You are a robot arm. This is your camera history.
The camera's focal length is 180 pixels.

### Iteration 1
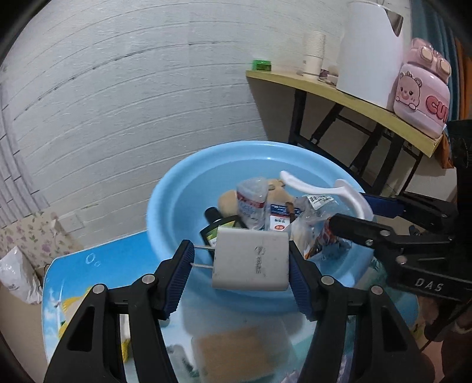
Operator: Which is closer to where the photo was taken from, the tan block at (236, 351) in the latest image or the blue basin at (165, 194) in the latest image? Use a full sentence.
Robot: The nearer to the camera, of the tan block at (236, 351) in the latest image and the blue basin at (165, 194) in the latest image, is the tan block.
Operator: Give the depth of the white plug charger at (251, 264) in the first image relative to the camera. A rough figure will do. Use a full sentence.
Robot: The range from the camera to the white plug charger at (251, 264) in the first image is 92mm.

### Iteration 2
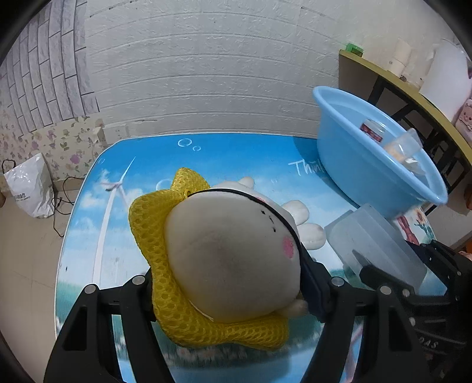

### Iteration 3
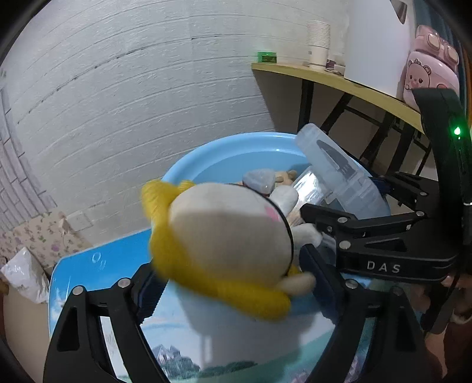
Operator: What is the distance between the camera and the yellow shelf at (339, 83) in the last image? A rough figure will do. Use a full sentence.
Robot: The camera depth at the yellow shelf at (339, 83) in the last image is 250mm.
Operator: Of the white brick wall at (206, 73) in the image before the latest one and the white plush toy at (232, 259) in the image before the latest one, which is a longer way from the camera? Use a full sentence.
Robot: Of the two, the white brick wall at (206, 73) in the image before the latest one and the white plush toy at (232, 259) in the image before the latest one, the farther is the white brick wall.
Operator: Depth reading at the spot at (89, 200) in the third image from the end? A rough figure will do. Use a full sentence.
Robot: The z-distance from the camera to the spot at (89, 200) in the third image from the end is 532mm.
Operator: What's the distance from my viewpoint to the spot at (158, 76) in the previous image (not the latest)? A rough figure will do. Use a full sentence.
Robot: The spot at (158, 76) in the previous image (not the latest) has a depth from the camera of 460mm.
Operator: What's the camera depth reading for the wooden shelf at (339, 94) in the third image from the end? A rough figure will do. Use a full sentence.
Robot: The wooden shelf at (339, 94) in the third image from the end is at a depth of 262mm.
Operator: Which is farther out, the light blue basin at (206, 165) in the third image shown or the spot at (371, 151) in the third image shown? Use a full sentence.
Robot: Between the light blue basin at (206, 165) in the third image shown and the spot at (371, 151) in the third image shown, the object deeper in the scene is the spot at (371, 151) in the third image shown.
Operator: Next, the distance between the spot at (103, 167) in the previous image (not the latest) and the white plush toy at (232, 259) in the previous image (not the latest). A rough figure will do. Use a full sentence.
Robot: The distance of the spot at (103, 167) in the previous image (not the latest) from the white plush toy at (232, 259) in the previous image (not the latest) is about 231mm.
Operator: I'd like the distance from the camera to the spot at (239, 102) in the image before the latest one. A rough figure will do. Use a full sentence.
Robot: The distance between the lens and the spot at (239, 102) in the image before the latest one is 598mm.
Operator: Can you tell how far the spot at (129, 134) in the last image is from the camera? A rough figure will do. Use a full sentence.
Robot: The camera is separated from the spot at (129, 134) in the last image by 483mm.
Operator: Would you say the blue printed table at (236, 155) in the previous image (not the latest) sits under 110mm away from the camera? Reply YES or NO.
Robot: NO
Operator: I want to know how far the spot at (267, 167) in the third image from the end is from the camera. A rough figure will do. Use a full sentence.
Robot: The spot at (267, 167) in the third image from the end appears at a camera distance of 289mm.
